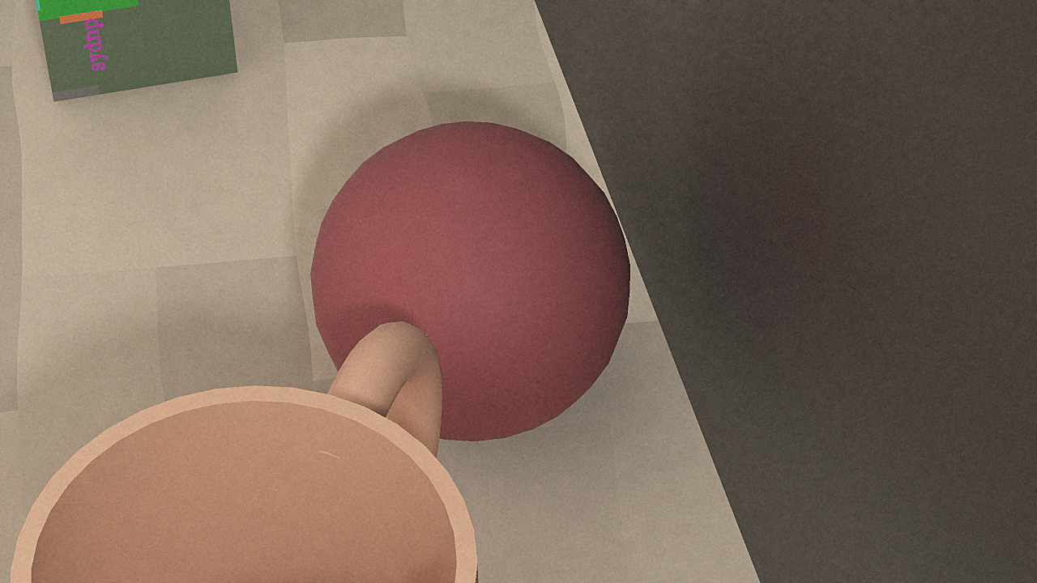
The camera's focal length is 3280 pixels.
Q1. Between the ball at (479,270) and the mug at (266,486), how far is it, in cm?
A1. Roughly 5.9 cm

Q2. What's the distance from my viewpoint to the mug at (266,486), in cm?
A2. Roughly 51.9 cm

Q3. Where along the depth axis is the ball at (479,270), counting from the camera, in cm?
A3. Roughly 55.5 cm

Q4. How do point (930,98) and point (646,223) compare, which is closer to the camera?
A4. Point (930,98)

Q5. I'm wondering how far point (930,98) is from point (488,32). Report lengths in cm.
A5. Roughly 25.9 cm

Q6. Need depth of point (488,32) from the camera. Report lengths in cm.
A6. Roughly 66.4 cm

